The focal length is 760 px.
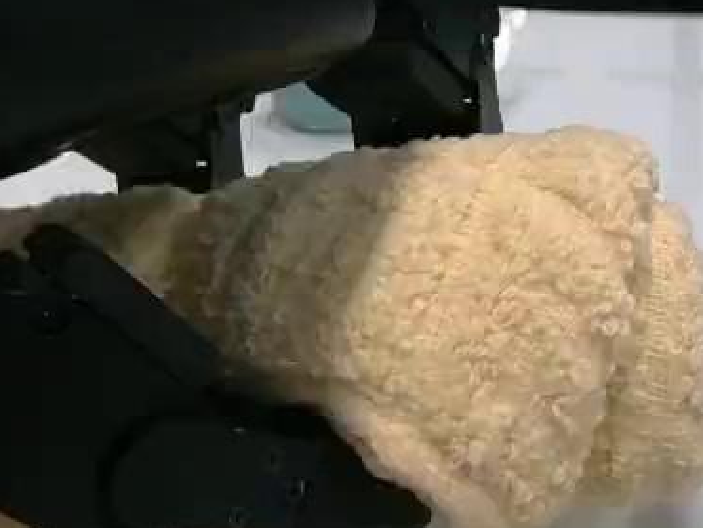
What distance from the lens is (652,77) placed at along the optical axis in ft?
1.088

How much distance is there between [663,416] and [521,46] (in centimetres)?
30.5

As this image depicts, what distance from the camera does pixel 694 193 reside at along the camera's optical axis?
0.816 feet

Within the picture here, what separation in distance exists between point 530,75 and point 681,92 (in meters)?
0.068

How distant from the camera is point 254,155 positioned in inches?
12.19

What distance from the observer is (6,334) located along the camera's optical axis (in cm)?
7.9

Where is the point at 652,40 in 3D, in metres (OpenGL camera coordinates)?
(0.151, 0.113, -0.366)

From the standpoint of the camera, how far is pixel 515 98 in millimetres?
327

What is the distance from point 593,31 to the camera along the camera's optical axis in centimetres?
38.5

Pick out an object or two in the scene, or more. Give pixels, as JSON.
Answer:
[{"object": "terry roll", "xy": [492, 311]}]

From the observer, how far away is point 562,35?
38.4cm

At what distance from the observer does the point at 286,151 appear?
0.310m

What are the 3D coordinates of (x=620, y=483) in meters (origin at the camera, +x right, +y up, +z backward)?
(0.039, -0.032, -0.109)
